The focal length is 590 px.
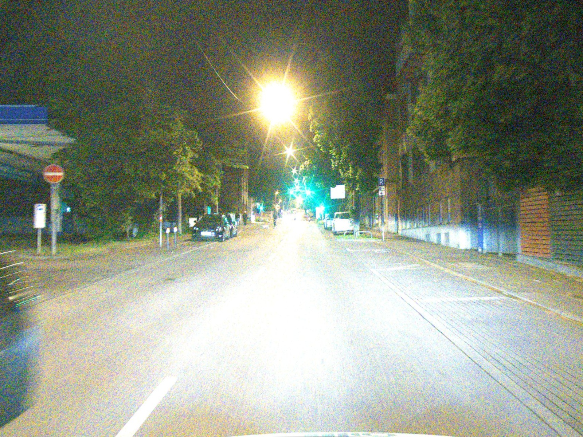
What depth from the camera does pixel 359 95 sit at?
32177 millimetres

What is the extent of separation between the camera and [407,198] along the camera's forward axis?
34.6 metres

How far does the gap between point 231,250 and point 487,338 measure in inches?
698

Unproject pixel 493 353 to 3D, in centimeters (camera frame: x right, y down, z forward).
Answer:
(223, 141, 638)

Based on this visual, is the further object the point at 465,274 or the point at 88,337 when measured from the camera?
the point at 465,274

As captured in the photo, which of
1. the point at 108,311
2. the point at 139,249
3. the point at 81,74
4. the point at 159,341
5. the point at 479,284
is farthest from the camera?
the point at 81,74

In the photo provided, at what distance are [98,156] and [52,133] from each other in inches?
231

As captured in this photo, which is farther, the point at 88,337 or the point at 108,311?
the point at 108,311

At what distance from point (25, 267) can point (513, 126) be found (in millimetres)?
16540

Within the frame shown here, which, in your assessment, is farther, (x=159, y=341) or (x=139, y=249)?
(x=139, y=249)

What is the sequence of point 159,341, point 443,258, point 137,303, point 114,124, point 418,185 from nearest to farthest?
point 159,341, point 137,303, point 443,258, point 114,124, point 418,185

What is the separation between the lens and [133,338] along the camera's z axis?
7185 millimetres

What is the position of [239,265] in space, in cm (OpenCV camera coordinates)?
(-153, 131, 1736)

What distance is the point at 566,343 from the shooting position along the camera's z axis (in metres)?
6.68

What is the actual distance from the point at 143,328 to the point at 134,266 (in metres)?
8.98

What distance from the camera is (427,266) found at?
1634cm

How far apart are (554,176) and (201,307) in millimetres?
9448

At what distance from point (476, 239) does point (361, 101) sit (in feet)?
41.7

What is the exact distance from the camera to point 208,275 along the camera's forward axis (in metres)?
14.6

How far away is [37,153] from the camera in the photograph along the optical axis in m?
34.1

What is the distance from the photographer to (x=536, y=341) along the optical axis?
682 cm

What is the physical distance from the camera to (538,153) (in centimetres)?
1687

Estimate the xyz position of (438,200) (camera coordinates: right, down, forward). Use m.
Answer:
(6.72, -0.77, 26.63)
